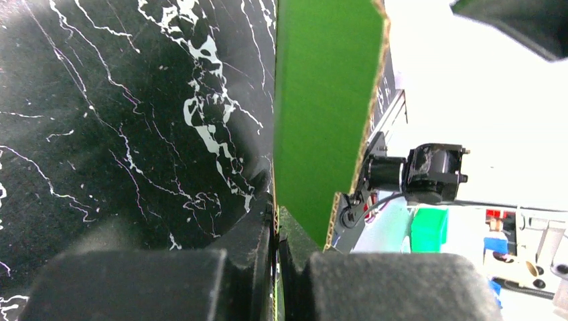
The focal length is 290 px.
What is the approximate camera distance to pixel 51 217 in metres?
0.151

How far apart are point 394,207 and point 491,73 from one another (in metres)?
0.347

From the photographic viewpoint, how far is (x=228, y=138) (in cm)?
25.1

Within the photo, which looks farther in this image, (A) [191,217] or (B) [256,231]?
(A) [191,217]

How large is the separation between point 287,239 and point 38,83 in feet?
0.493

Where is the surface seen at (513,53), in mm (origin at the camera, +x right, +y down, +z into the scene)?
(447, -209, 544)

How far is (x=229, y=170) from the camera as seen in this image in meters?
0.253

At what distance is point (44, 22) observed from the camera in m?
0.145

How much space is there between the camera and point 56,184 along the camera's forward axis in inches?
5.96

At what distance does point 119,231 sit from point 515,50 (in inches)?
27.64

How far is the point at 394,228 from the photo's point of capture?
699 millimetres

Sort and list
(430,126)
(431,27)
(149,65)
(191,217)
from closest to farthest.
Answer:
(149,65)
(191,217)
(431,27)
(430,126)

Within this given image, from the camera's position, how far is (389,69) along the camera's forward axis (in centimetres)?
62.0

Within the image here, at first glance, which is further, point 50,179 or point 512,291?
point 512,291

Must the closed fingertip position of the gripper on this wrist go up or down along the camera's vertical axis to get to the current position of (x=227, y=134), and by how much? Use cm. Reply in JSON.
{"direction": "up", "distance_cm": 4.3}

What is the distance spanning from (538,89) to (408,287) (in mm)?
739

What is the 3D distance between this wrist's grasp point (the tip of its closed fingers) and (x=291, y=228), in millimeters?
56

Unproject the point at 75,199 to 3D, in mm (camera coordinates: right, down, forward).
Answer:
(-113, 20, 159)

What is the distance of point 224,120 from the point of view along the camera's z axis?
0.245 metres

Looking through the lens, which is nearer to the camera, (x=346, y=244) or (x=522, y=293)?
(x=346, y=244)

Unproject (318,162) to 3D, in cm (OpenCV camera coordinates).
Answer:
(1.5, 0.0, 10.9)

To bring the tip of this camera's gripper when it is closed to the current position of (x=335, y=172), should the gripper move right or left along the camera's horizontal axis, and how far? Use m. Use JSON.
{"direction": "right", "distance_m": 0.024}

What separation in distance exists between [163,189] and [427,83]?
65.3cm

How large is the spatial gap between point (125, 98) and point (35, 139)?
5.2 cm

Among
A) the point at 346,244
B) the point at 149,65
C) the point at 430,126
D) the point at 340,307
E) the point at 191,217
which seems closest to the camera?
the point at 340,307

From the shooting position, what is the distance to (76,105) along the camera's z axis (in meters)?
0.157

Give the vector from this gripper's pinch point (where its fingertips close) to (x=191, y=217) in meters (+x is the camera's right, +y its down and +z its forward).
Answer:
(-0.064, 0.024, 0.073)
